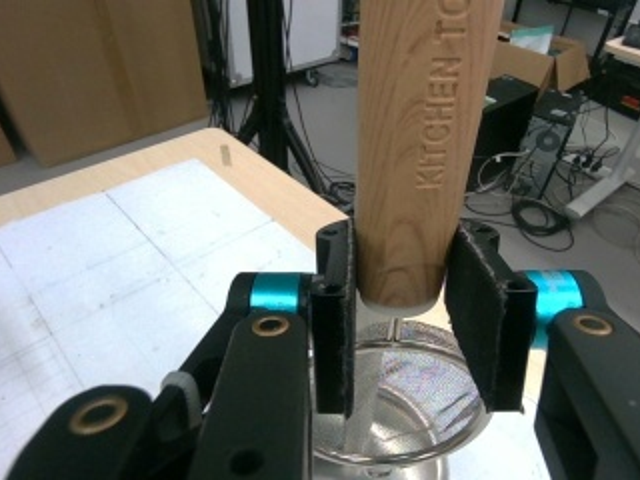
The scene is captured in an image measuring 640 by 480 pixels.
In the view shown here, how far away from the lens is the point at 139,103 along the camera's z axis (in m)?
1.821

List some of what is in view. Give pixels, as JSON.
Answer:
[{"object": "small mesh strainer", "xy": [405, 401]}]

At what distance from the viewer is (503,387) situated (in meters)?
0.078

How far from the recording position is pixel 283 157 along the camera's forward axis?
1.562 metres

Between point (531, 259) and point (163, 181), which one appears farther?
point (531, 259)

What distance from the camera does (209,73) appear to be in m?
2.056

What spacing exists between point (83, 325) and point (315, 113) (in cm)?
188.0

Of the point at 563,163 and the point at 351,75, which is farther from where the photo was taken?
the point at 351,75

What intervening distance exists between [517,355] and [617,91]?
289.4 cm

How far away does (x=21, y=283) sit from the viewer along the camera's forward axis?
1.554 feet

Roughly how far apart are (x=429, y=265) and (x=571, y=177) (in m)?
1.992

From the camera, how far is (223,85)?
1286mm

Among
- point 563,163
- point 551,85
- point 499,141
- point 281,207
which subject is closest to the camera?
point 281,207

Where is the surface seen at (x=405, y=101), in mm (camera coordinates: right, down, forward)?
(16, -26, 80)

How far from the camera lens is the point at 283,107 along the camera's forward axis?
4.851 feet

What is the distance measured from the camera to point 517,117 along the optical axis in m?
1.567

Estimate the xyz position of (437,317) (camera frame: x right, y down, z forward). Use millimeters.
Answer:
(118, 78, 430)

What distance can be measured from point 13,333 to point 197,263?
175 millimetres
